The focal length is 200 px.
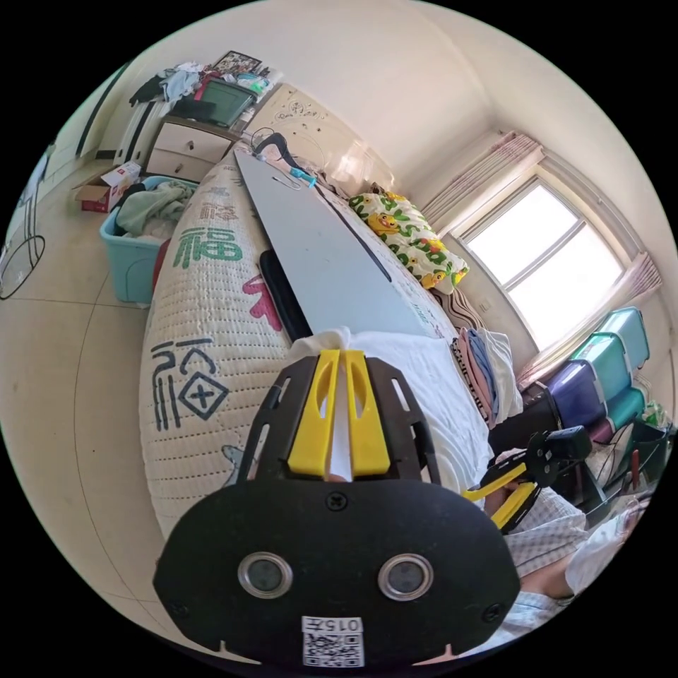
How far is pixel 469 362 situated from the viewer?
0.833 meters

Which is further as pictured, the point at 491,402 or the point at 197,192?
the point at 491,402

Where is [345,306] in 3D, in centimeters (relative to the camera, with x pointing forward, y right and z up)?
(37.7, 0.9, 7.4)

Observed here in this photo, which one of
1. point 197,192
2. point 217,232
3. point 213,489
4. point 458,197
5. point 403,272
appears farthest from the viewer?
point 458,197

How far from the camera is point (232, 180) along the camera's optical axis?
458 mm

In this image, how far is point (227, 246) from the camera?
0.890 feet

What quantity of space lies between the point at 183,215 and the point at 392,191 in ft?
9.685

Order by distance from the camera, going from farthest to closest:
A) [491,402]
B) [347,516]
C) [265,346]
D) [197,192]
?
[491,402] → [197,192] → [265,346] → [347,516]

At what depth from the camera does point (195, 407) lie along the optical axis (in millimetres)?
138

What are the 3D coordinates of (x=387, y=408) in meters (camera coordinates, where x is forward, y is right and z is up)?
(0.081, 0.020, -0.027)

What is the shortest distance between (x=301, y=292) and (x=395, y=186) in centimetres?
305.6

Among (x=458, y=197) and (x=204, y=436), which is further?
(x=458, y=197)

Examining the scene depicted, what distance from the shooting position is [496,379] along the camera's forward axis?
72.6cm

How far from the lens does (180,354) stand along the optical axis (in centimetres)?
15.6

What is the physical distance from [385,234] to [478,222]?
1.721 metres

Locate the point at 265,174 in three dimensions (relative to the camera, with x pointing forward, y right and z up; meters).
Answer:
(0.648, -0.338, 0.756)

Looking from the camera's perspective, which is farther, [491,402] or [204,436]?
[491,402]

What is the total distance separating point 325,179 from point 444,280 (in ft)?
4.926

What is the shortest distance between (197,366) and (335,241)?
0.605 m

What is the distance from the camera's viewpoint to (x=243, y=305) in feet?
0.747

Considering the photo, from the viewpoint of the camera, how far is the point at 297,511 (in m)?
0.042

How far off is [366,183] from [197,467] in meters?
2.979

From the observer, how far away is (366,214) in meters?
1.577
